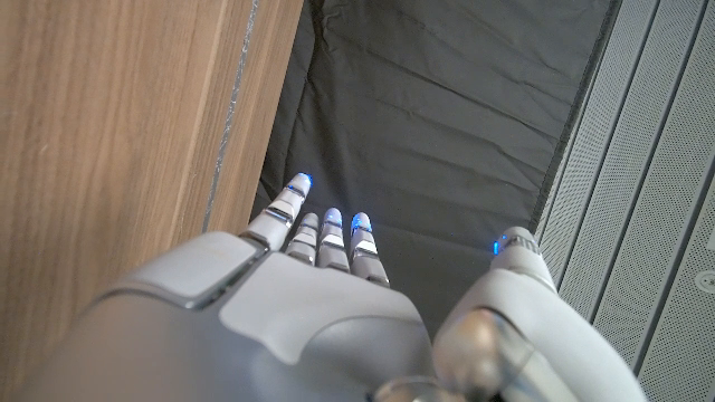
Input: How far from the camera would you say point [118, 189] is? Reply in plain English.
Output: 18.9 centimetres.
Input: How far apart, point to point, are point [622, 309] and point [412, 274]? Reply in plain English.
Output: About 103.8 centimetres, straight-line.
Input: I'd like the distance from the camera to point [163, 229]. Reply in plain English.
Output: Roughly 26.0 centimetres.
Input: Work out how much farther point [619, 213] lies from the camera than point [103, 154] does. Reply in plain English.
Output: It's 101.4 centimetres farther away.
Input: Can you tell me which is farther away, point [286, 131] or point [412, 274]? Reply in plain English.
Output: Point [412, 274] is further away.
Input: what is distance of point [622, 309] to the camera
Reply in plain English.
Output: Approximately 104.6 centimetres.
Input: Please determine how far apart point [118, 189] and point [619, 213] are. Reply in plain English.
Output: They're about 172.6 centimetres apart.
